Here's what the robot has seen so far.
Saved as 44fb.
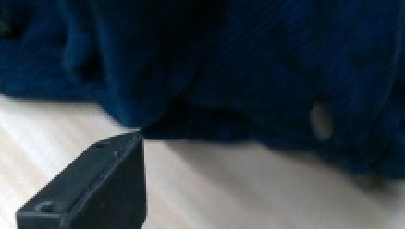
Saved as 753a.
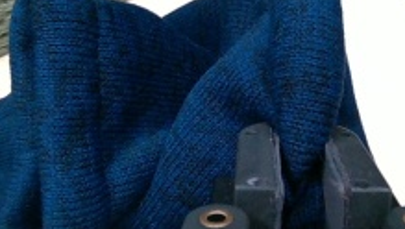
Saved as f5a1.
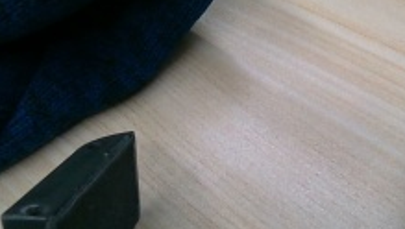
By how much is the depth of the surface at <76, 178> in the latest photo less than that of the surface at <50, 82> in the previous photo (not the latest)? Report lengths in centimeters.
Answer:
3.3 centimetres
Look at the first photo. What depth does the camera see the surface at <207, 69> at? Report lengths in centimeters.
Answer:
12.6 centimetres
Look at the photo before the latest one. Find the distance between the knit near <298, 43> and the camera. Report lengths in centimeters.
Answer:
9.3 centimetres
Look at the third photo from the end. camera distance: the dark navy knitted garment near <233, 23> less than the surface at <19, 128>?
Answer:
Yes
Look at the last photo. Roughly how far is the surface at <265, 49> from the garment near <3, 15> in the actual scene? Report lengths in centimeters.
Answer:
7.3 centimetres
